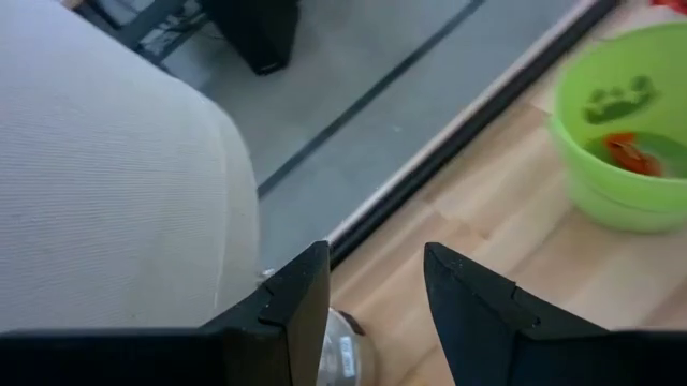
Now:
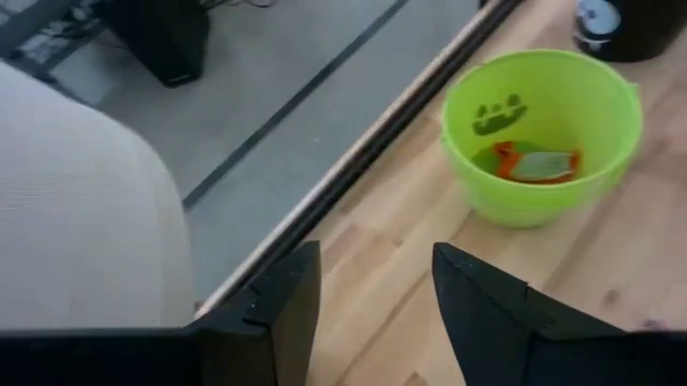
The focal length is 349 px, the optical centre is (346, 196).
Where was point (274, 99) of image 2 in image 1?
[355, 87]
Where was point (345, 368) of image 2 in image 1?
[419, 357]
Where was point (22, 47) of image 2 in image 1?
[142, 41]
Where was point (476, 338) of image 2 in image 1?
on the gripper
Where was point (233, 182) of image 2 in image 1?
[311, 168]
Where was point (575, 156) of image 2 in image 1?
out of view
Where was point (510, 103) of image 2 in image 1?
[635, 87]
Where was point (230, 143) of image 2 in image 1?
[311, 129]
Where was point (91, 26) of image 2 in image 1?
[197, 19]
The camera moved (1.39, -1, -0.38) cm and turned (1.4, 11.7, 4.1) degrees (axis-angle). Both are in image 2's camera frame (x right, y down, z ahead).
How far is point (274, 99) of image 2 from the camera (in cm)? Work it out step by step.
Same point in image 1: (355, 87)
Lens distortion: small
Without the rotation = (355, 87) rotated by (-1.4, -11.7, -4.1) degrees = (276, 97)
Shift in x = 276 - 274 = 2 px, too small to triangulate
Estimated depth ≈ 183.8 cm
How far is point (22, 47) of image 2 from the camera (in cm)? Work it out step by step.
Same point in image 1: (142, 41)
Lens distortion: small
Without the rotation = (142, 41) rotated by (-1.4, -11.7, -4.1) degrees = (22, 47)
Shift in x = 22 - 22 = 0 px, too small to triangulate
Estimated depth ≈ 206.8 cm
